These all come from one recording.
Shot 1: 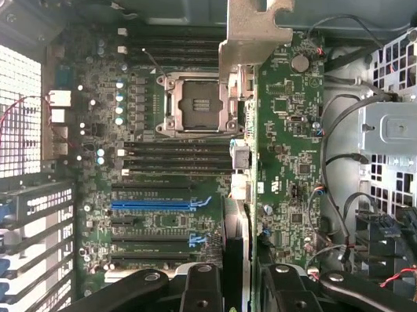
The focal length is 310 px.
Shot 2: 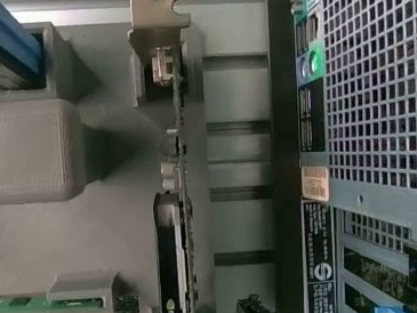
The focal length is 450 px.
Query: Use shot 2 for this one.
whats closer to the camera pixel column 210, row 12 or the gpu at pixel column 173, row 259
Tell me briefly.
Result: Looks like the gpu at pixel column 173, row 259.
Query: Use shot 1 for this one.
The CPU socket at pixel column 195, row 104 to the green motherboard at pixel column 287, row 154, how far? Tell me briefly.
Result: 122 millimetres
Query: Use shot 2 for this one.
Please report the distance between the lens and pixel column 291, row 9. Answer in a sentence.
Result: Pixel column 291, row 9 sits about 261 millimetres away.
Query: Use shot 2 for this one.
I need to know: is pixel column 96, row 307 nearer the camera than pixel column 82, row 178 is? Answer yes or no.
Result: No
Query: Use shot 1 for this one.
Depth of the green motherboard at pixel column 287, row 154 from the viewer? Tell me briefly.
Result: 358 millimetres.
